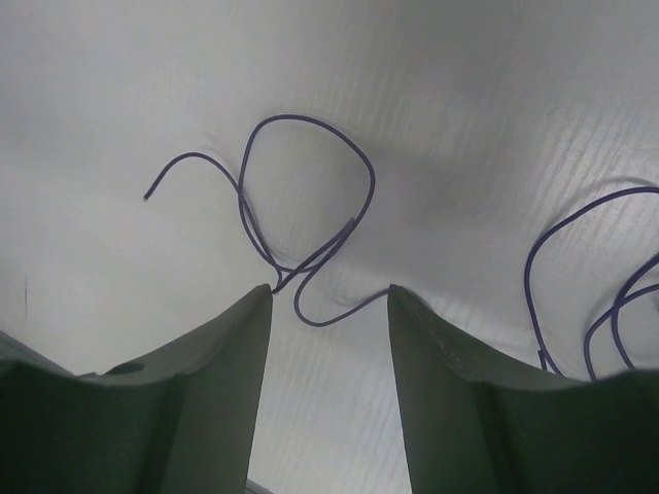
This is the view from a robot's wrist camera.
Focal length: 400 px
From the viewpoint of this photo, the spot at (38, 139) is 23.0 centimetres away.
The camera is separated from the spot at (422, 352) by 9.4 centimetres.
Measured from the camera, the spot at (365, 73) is 15.7 centimetres away.
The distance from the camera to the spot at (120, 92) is 20.0 centimetres.
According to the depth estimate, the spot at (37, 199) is 24.5 centimetres from the camera.
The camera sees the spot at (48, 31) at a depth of 20.5 centimetres.
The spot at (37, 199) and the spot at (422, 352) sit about 25.9 centimetres from each other.
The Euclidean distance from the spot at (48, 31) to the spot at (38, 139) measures 6.0 centimetres.
